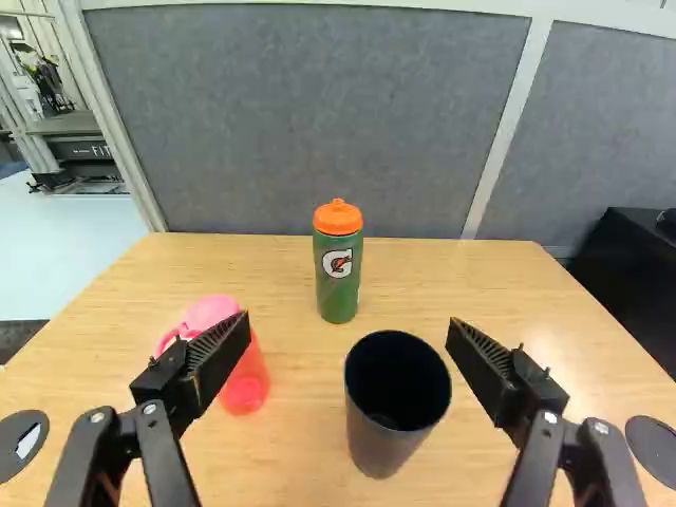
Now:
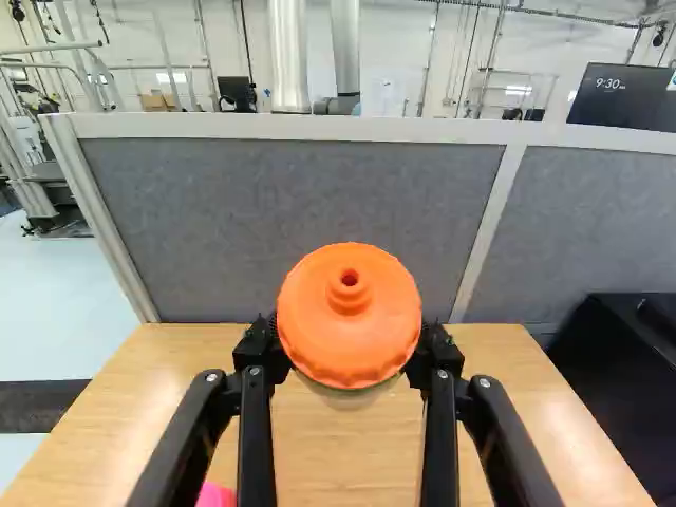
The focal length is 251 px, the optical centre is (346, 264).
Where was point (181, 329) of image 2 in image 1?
[189, 237]
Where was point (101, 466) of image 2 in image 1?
[110, 335]
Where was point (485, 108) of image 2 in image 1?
hidden
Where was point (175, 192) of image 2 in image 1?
[180, 73]
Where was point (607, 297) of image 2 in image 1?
[626, 210]
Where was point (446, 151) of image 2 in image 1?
[468, 23]
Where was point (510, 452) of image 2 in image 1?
on the gripper
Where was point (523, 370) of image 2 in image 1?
[535, 276]
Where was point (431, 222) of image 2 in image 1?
[448, 115]
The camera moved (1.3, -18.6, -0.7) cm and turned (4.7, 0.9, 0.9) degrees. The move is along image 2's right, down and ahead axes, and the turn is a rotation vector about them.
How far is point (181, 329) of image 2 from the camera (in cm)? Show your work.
Same point in image 1: (189, 237)
Lens distortion: small
With the camera's turn undone = (189, 237) rotated by (-4.7, -0.9, -0.9) degrees = (184, 260)
Disparity in y = 260 − 329 = -69 px
Pixels from centre = 260 − 264 = -4 px
Depth = (focal length × move down − pixels from centre × move ahead) ÷ disparity = (251 × (-18.6) − (-4) × (-0.7)) ÷ (-69) = (-4668.6 − 2.8) ÷ (-69) = -4671.4 ÷ (-69) = 67.7 cm
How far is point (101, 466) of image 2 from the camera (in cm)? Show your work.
Same point in image 1: (110, 335)
Lens distortion: too large to triangulate
Depth by eye ≈ 41.1 cm
